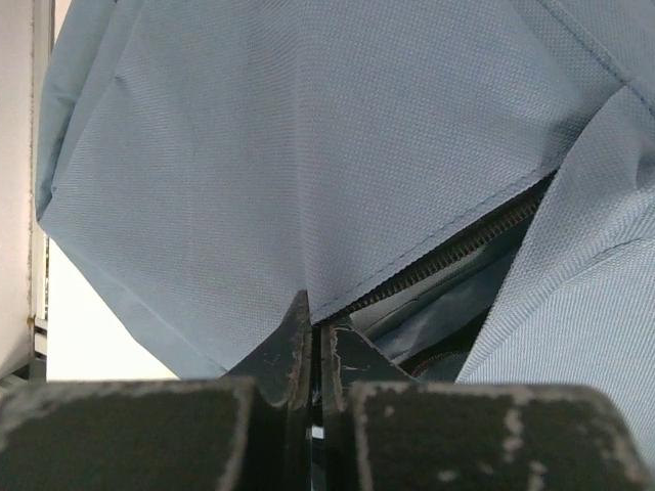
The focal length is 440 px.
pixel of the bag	(297, 153)
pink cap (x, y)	Not in this picture.
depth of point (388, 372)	81 millimeters.
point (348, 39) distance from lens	167 millimeters.
